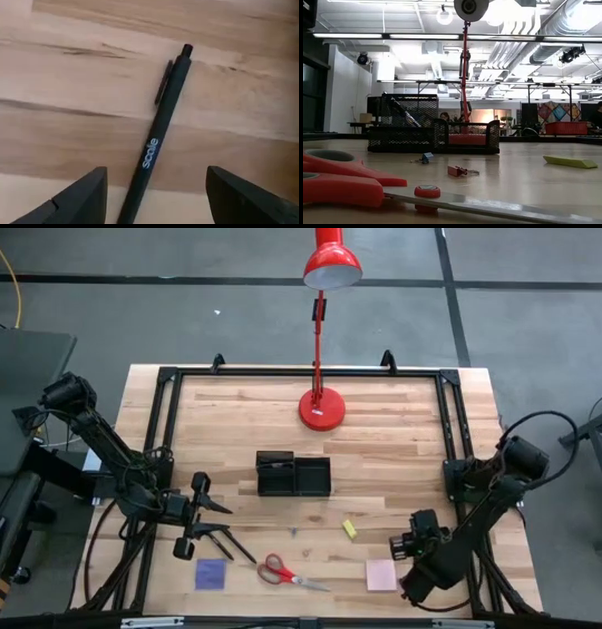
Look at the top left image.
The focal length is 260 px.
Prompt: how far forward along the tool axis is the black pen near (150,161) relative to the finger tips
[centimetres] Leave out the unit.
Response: 5.1

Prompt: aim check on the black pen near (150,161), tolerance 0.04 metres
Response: yes

